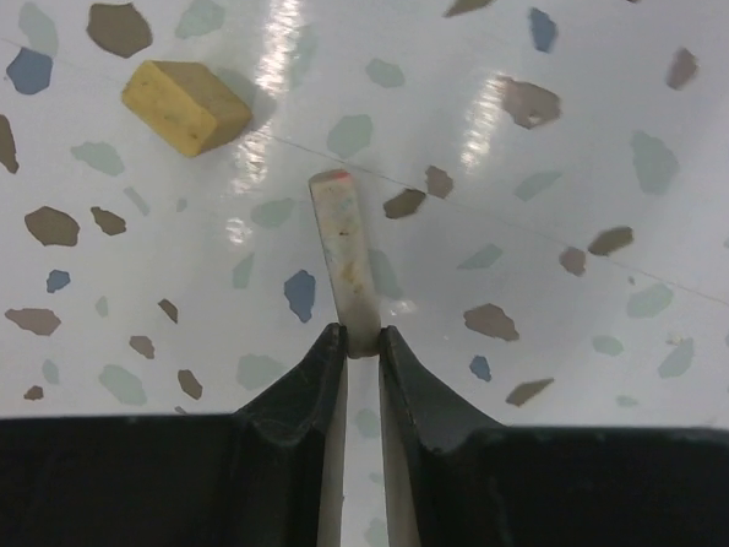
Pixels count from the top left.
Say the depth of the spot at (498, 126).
14.1 centimeters

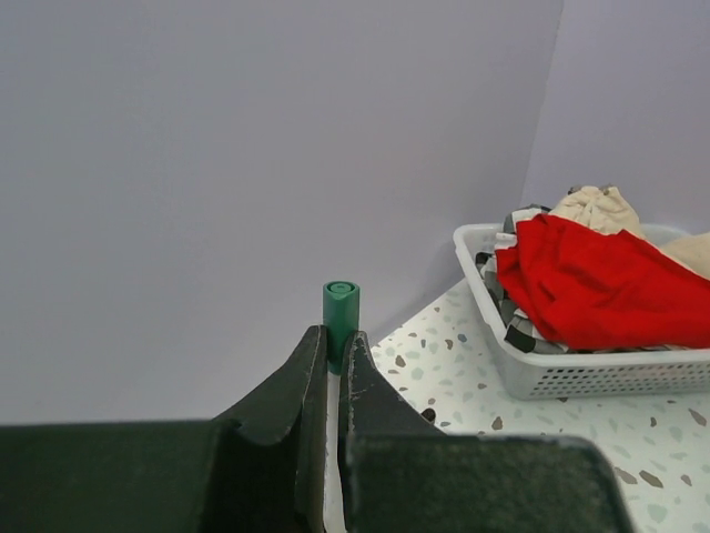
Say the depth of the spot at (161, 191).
29.4 centimeters

